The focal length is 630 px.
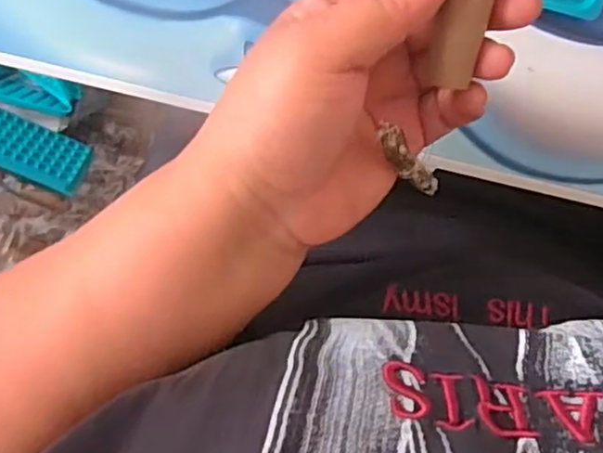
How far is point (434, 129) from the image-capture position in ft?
0.837

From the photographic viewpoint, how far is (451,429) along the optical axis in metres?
0.197

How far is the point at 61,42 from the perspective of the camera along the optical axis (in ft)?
0.931

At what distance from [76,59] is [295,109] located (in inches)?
5.77

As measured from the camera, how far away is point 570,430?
199mm

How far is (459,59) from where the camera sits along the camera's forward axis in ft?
0.691

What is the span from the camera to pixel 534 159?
0.297 metres

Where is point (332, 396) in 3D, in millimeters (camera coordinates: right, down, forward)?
(10, 49, 199)

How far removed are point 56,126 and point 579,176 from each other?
0.573m

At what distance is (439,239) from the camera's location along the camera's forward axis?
1.053ft

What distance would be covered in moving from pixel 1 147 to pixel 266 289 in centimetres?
50.6

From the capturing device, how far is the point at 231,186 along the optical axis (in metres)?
0.205

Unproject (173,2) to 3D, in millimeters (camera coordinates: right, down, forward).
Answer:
(-59, -104, 277)

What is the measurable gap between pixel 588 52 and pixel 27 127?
58.6cm

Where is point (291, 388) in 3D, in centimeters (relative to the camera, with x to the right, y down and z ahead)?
(-0.3, 4.8, 20.2)

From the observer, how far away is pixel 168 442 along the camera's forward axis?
19.7 cm

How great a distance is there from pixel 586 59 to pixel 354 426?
0.201 m
